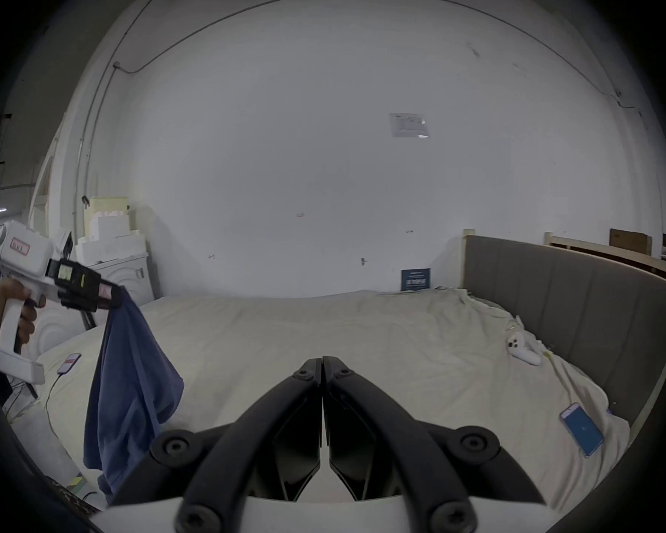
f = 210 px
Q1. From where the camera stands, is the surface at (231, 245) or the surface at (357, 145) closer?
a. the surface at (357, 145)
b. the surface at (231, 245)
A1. a. the surface at (357, 145)

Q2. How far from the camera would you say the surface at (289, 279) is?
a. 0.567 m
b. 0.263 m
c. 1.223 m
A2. c. 1.223 m

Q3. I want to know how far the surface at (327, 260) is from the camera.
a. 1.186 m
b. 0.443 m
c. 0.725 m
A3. a. 1.186 m

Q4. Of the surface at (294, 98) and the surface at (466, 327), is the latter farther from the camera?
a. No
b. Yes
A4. a. No

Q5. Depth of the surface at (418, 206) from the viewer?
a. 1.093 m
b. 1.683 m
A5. a. 1.093 m

